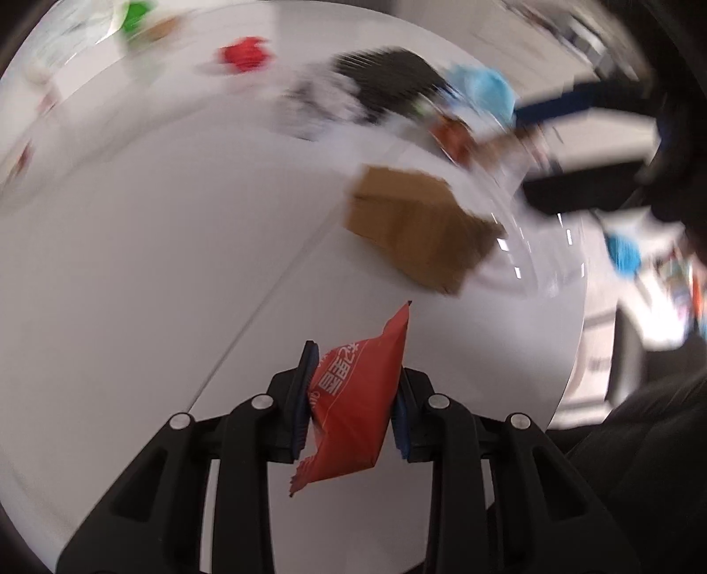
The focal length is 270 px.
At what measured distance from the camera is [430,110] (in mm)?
222

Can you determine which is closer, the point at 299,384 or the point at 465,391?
the point at 299,384

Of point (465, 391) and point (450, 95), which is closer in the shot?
point (465, 391)

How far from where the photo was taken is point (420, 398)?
8.5cm

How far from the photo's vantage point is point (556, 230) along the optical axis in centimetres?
23.7

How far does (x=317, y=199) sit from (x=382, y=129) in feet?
0.384

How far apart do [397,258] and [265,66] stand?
1.117 ft

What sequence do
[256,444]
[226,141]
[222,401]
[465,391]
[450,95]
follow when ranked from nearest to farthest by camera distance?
1. [256,444]
2. [222,401]
3. [465,391]
4. [226,141]
5. [450,95]

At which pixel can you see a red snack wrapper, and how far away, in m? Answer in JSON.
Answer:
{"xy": [358, 397], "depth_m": 0.088}

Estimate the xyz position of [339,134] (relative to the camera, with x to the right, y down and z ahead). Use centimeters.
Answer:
(-0.9, -14.3, 22.6)

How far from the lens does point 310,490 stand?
0.125 metres

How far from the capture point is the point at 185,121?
211mm

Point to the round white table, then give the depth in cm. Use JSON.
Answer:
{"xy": [154, 247], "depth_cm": 16.1}

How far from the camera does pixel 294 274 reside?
0.566 feet

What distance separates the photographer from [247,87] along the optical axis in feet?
0.798

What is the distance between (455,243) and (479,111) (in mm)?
292

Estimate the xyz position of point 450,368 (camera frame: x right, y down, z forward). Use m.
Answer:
(0.068, 0.054, 0.167)

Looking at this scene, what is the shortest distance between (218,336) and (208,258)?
0.177 ft

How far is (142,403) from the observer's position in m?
0.125
